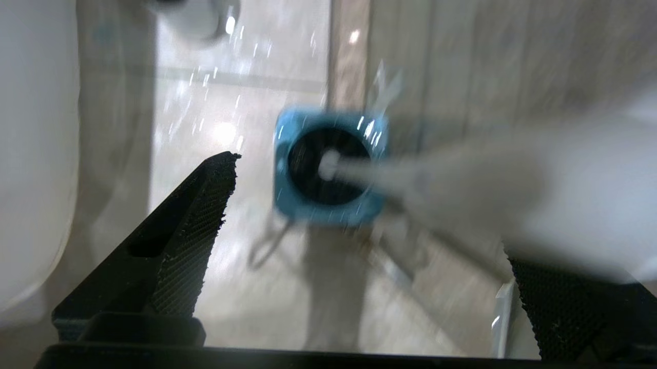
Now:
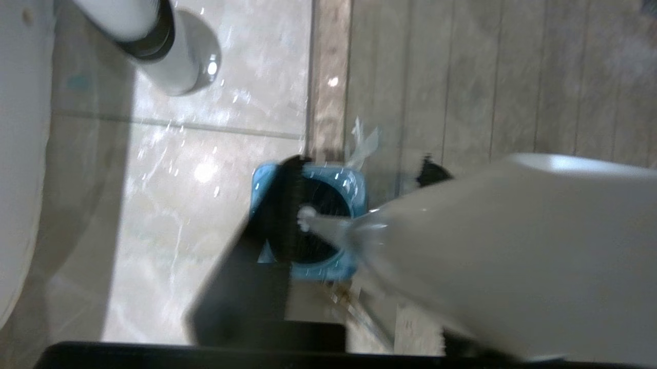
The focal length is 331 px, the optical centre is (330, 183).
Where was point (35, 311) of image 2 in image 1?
[82, 252]
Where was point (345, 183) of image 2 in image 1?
[366, 131]
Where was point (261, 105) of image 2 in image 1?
[282, 54]
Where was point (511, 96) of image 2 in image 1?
[546, 39]
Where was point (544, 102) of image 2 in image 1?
[582, 46]
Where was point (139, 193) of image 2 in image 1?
[167, 143]
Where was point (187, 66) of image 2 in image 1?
[207, 13]
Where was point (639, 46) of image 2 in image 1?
out of view
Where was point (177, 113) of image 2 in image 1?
[200, 63]
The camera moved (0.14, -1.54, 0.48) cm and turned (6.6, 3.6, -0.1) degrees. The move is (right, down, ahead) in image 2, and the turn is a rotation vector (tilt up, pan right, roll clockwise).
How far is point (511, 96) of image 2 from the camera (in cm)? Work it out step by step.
In image 1: (546, 39)
Lens distortion: small
Without the rotation = (546, 39) rotated by (-6.6, -3.6, 0.1) degrees = (510, 87)
Parallax in y = 87 - 96 = -9 px, too small to triangulate
Estimated depth ≈ 51.4 cm
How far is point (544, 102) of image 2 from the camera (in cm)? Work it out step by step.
In image 1: (582, 46)
Lens distortion: small
Without the rotation = (582, 46) rotated by (-6.6, -3.6, 0.1) degrees = (542, 94)
Parallax in y = 94 - 102 = -8 px, too small to triangulate
Estimated depth ≈ 53.1 cm
